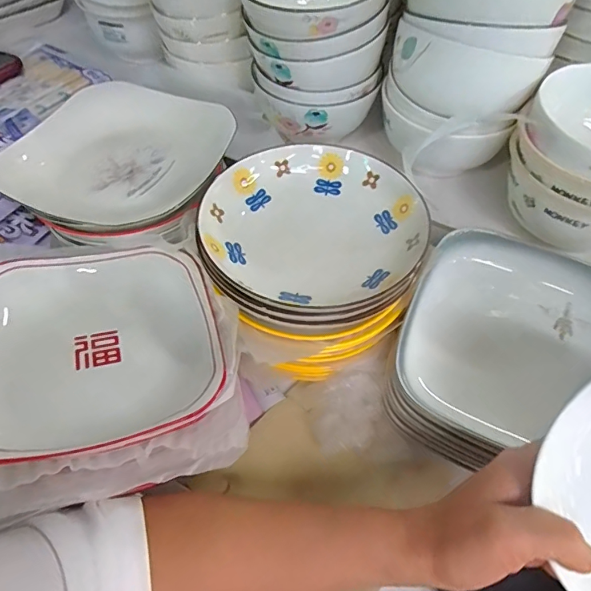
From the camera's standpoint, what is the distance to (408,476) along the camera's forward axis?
382 millimetres

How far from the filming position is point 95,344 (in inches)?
13.87

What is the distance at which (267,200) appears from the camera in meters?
0.429

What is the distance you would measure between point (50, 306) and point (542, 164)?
1.319 feet

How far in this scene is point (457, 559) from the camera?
241 mm

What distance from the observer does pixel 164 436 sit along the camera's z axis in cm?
29.9

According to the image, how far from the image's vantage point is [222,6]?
1.444 ft

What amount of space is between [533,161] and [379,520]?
29.5 cm

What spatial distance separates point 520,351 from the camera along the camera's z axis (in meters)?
0.385

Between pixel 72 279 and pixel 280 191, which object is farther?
pixel 280 191

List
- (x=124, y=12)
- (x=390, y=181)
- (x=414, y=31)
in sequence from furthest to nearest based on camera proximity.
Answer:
(x=124, y=12) > (x=390, y=181) > (x=414, y=31)

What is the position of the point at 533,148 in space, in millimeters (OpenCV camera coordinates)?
(189, -117, 363)

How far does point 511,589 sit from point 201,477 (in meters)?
0.238

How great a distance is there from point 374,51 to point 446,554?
0.395 metres

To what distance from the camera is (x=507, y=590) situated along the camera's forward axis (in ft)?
0.985

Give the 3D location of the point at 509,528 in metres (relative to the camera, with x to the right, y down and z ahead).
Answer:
(0.106, 0.116, 0.227)

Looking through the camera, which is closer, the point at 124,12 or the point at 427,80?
the point at 427,80

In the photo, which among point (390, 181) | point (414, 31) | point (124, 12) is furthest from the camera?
point (124, 12)

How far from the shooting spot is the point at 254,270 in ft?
1.239

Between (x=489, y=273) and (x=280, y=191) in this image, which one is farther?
(x=280, y=191)

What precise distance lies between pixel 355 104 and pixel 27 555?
429mm

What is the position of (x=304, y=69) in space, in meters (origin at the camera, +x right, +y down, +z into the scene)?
(0.008, -0.199, 0.401)

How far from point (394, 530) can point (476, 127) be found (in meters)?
0.321
